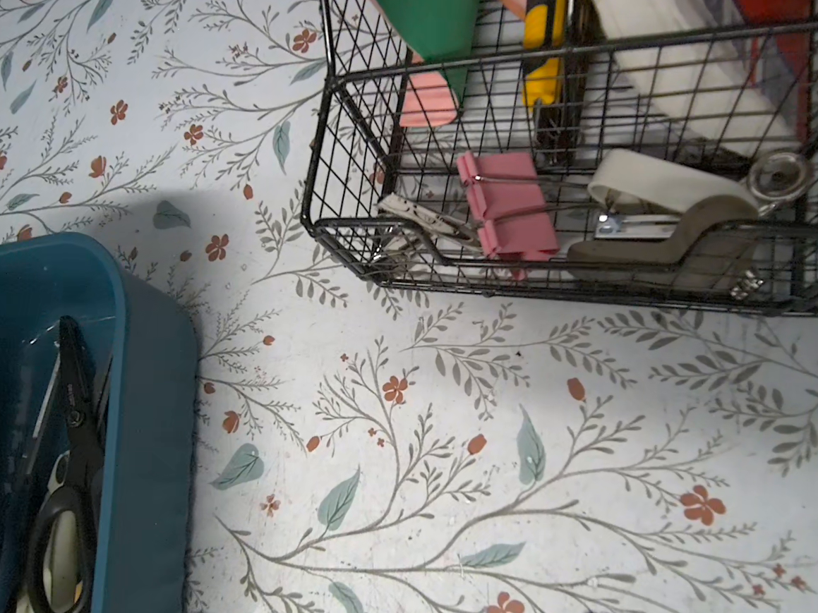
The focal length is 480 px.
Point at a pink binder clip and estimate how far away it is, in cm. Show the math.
Pixel: (510, 202)
Endpoints: (493, 154), (524, 260)
Apparent size = sqrt((524 - 493)^2 + (260 - 154)^2) = 110 px
True size: about 5.0 cm
Distance = focal length * true size / apparent size = 480 * 5.0 / 110 = 21.8 cm
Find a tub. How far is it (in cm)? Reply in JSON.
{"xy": [147, 466], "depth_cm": 21.8}
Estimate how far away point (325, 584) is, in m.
0.234
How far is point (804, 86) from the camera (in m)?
0.189
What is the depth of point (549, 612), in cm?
20.3
